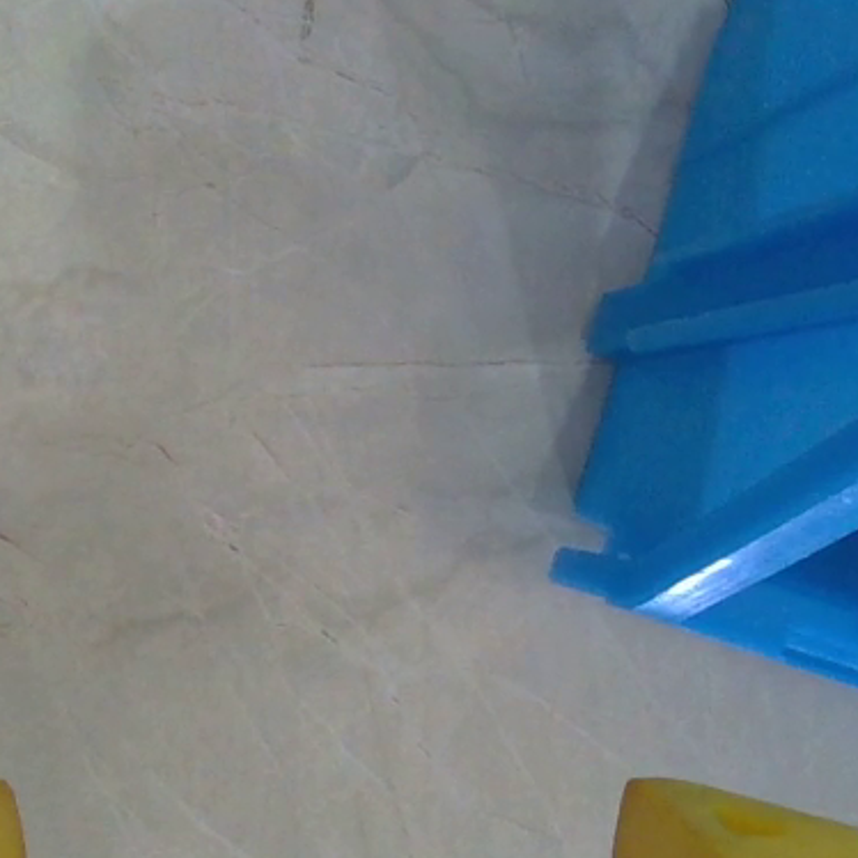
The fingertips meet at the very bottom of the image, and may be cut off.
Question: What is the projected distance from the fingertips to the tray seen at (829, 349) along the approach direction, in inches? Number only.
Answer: 3.1

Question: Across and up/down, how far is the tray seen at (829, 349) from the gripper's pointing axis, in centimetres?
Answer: right by 8.7 / up by 2.7

